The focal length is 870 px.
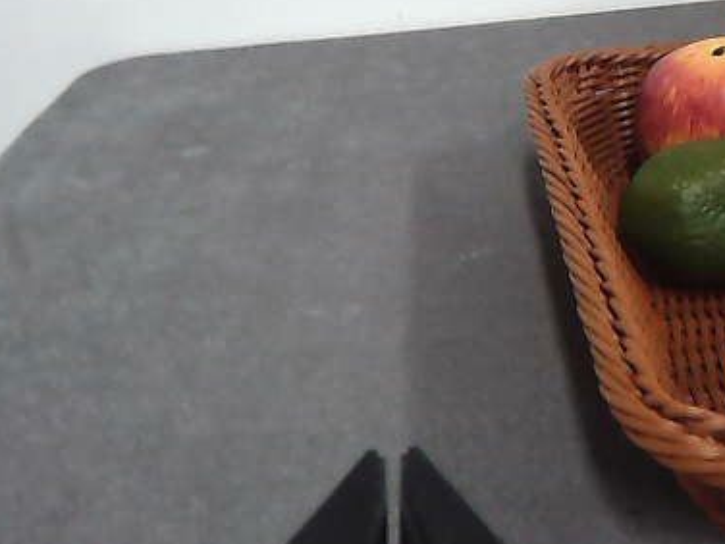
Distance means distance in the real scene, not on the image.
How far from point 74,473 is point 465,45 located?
47.1cm

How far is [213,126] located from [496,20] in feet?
0.87

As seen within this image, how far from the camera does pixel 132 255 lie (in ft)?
1.45

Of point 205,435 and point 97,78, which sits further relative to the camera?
point 97,78

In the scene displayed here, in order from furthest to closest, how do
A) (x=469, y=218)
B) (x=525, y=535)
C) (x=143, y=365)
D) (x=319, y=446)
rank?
(x=469, y=218) > (x=143, y=365) > (x=319, y=446) > (x=525, y=535)

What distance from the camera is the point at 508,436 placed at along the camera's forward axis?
298mm

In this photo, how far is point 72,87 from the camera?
69.6 centimetres

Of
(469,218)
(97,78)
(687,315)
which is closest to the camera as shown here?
(687,315)

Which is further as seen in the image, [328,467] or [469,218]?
[469,218]

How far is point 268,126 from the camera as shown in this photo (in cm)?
57.2

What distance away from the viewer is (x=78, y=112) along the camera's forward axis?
2.097ft

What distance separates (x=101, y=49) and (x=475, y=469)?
22.31 inches

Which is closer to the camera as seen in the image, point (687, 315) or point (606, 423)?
point (606, 423)

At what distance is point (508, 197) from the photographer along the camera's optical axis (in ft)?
1.47

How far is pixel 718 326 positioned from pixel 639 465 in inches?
2.85

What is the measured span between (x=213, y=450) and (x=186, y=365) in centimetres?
5.5

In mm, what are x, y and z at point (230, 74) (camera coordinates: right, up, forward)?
(-101, 152, 676)

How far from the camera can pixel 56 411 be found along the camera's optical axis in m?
0.34

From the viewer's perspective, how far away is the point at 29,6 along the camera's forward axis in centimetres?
71.4

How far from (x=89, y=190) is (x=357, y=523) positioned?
451mm

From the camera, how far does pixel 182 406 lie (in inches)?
13.17

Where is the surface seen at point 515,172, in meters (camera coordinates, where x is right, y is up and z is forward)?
(0.083, 0.054, 0.471)

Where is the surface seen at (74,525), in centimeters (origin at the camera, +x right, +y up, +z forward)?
(-9.3, -8.2, 28.9)
